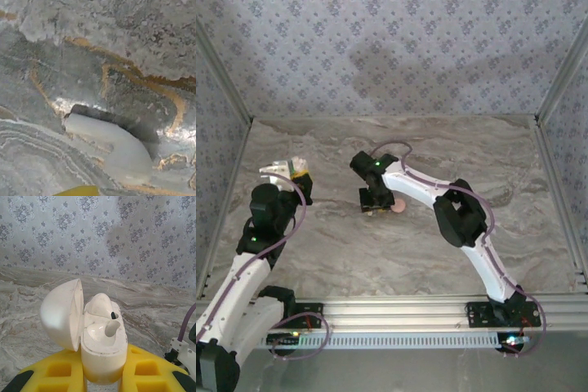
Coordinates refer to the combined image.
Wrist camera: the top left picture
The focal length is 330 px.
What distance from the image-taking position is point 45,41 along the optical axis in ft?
0.34

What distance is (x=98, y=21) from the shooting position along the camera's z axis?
96 mm

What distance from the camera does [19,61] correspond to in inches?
4.37

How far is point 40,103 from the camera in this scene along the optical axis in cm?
11.6

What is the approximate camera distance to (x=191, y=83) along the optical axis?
0.310 ft

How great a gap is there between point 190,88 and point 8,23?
0.06 meters

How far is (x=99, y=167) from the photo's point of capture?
120 mm

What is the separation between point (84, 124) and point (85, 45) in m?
0.03

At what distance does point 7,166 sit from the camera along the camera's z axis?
0.13 m

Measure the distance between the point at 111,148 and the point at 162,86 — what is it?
0.03m

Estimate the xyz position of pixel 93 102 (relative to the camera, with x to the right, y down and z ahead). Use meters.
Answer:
(-0.001, 0.001, 0.109)

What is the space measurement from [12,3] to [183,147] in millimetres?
70

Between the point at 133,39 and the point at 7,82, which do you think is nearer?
the point at 133,39

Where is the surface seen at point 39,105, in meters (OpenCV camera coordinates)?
(-0.019, 0.002, 0.116)

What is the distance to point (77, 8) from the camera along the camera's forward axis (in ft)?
0.32

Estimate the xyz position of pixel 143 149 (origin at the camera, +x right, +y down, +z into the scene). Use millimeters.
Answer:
(15, 17, 110)

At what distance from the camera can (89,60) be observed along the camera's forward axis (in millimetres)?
102

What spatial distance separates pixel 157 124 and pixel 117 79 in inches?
0.77

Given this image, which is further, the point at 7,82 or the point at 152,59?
the point at 7,82
